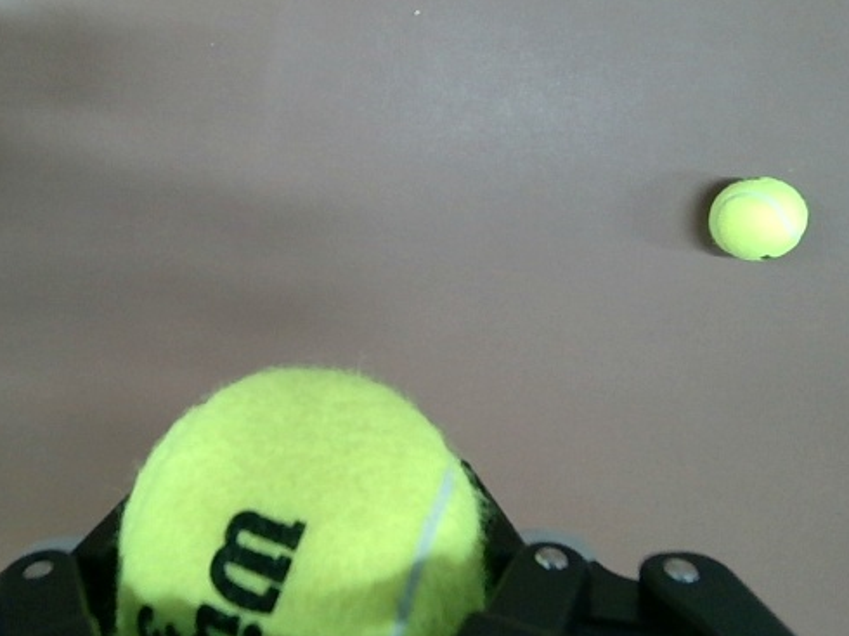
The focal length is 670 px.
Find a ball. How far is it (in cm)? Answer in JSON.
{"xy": [305, 519], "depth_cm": 9.9}
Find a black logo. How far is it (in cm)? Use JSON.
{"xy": [252, 593], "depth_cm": 9.5}
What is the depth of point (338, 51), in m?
0.549
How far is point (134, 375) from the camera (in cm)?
59.7
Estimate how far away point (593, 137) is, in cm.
55.3
